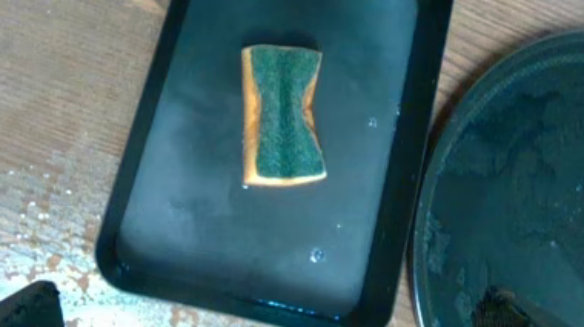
[INFO] the sponge real width (mm): 45
[INFO] measured depth of the tray near x=282, y=257 (mm): 343
[INFO] longest extent of the sponge (mm): 92
